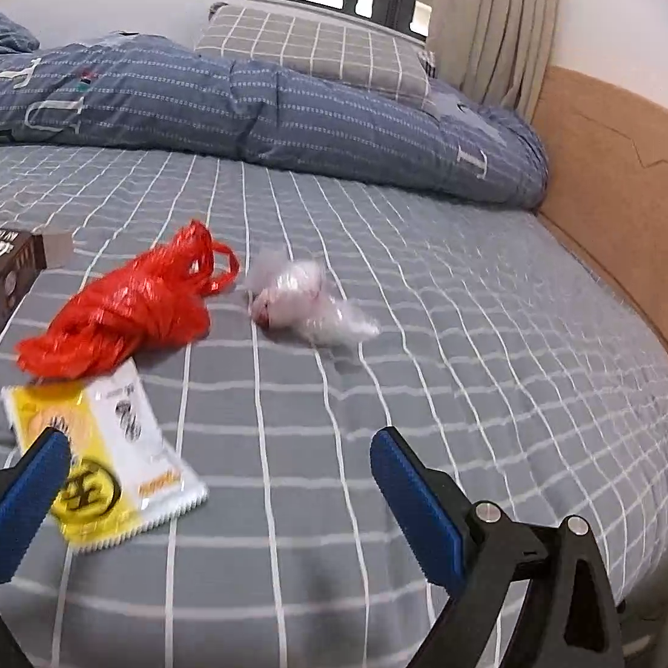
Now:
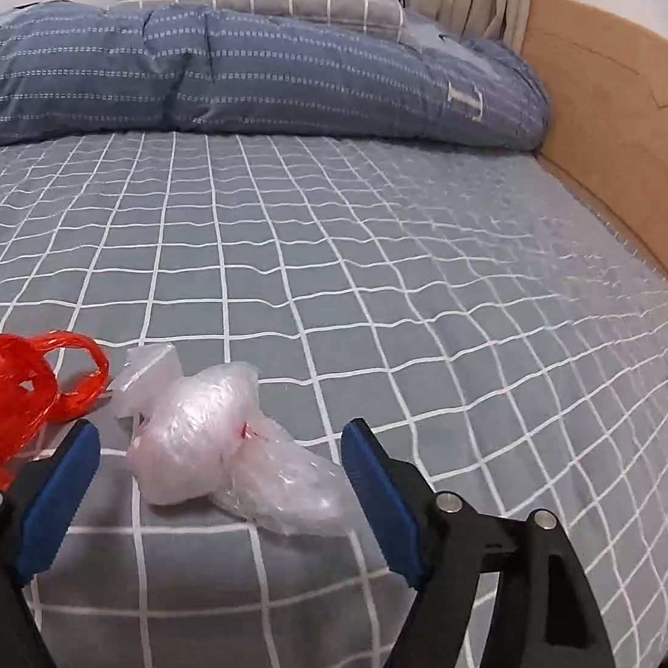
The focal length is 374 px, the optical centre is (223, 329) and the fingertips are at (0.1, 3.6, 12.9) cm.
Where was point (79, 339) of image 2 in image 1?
[226, 248]
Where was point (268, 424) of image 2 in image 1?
[330, 290]
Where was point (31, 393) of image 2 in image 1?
[196, 272]
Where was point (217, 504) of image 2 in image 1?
[299, 333]
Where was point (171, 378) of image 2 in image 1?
[281, 262]
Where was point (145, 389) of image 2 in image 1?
[264, 269]
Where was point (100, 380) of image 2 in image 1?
[230, 275]
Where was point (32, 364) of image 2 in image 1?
[206, 250]
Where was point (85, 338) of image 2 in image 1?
[228, 250]
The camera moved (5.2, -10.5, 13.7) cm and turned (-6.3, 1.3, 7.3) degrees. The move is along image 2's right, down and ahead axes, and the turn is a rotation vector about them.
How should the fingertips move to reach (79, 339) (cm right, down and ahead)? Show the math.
Same point in image 1: (226, 248)
Lens distortion: small
Without the rotation = (226, 248) rotated by (6.3, -1.3, -7.3) degrees = (204, 205)
Shift in y = 205 - 339 = -134 px
Pixels from centre = 205 - 329 = -124 px
Depth = (focal length * move down - pixels from centre * move ahead) / shift = (374 * (-10.5) - (-124) * 13.7) / (-134) = (-3927 - (-1698.8)) / (-134) = -2228.2 / (-134) = 16.6 cm
Right of the camera: about -6.8 cm
Down from the camera: about 0.5 cm
Offset = (right, down, depth) - fingertips = (-6.8, 0.5, 16.6) - (0.1, 3.6, 12.9) = (-6.9, -3.1, 3.7) cm
Between the fingers? no
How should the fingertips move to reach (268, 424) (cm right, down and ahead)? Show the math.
Same point in image 1: (330, 290)
Lens distortion: small
Without the rotation = (330, 290) rotated by (6.3, -1.3, -7.3) degrees = (314, 235)
Shift in y = 235 - 424 = -189 px
Pixels from centre = 235 - 329 = -94 px
Depth = (focal length * move down - pixels from centre * move ahead) / shift = (374 * (-10.5) - (-94) * 13.7) / (-189) = (-3927 - (-1287.8)) / (-189) = -2639.2 / (-189) = 14.0 cm
Right of the camera = (x - centre x) * depth / focal length = (268 - 223) * 14.0 / 374 = 1.7 cm
Down from the camera = (y - centre y) * depth / focal length = (424 - 329) * 14.0 / 374 = 3.6 cm
Offset = (right, down, depth) - fingertips = (1.7, 3.6, 14.0) - (0.1, 3.6, 12.9) = (1.6, 0.0, 1.1) cm
Between the fingers? maybe
